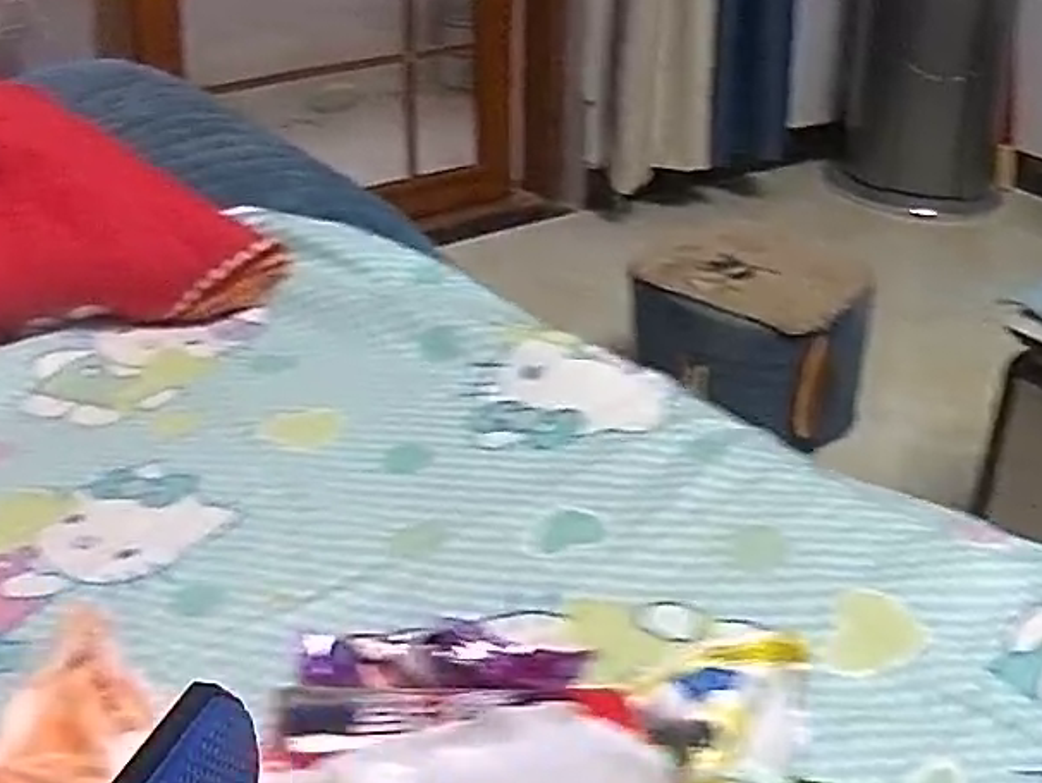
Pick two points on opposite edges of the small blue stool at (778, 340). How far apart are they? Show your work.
True size ≈ 32.0 cm
Endpoints: (631, 315), (865, 355)
Size in pixels = √((865 - 631)² + (355 - 315)²) = 237 px
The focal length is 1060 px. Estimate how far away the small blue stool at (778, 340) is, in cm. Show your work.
Distance from the camera = focal length × true size / size in pixels = 1060 × 32.0 / 237 = 143.1 cm
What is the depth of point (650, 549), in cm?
36.4
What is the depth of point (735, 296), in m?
1.352
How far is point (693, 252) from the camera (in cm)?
146.7
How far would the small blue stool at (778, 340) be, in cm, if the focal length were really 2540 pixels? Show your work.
Distance from the camera = focal length × true size / size in pixels = 2540 × 32.0 / 237 = 343.0 cm
